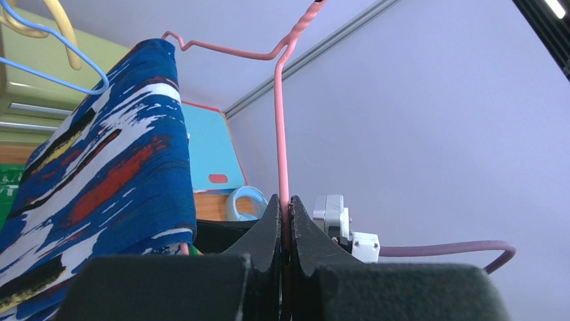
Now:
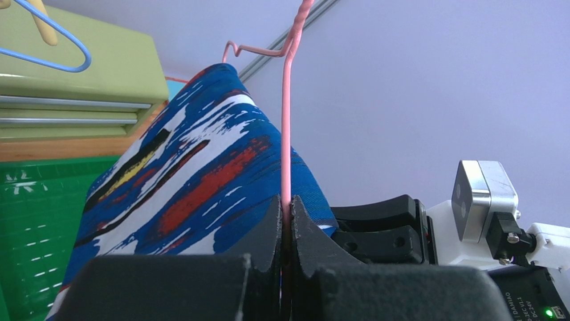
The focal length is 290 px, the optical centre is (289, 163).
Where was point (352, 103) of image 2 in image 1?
[344, 137]
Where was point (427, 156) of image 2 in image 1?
[411, 194]
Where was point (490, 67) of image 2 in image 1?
[472, 116]
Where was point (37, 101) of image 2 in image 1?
[46, 111]
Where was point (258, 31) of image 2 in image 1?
[261, 63]
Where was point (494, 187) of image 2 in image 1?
moved
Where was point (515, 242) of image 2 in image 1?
moved
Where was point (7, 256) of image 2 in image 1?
out of view
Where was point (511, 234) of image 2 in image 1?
moved
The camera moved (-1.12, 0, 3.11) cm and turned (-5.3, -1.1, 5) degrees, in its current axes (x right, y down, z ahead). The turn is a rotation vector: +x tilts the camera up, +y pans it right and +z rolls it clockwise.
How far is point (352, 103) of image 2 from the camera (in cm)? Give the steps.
Match in image 1: (344, 137)
Lens distortion: small
Corrected for the turn = (344, 137) rotated by (5.3, 1.1, -5) degrees = (347, 104)
Shift in x = 347 - 352 = -5 px, too small to triangulate
Estimated depth ≈ 89.6 cm
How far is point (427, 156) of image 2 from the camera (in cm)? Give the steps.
Match in image 1: (411, 194)
Lens distortion: small
Corrected for the turn = (411, 194) rotated by (5.3, 1.1, -5) degrees = (418, 156)
Shift in x = 418 - 427 = -9 px, too small to triangulate
Estimated depth ≈ 79.3 cm
